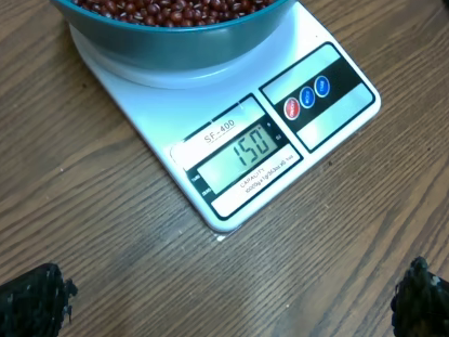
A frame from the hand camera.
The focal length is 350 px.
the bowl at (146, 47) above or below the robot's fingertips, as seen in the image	above
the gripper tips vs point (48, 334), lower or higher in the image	higher
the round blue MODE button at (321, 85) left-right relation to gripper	right
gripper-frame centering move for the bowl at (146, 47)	left by 1.7 inches, then up by 1.9 inches
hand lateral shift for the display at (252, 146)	right by 0.4 inches
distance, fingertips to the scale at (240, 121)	5.7 inches
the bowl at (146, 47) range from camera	6.5 inches
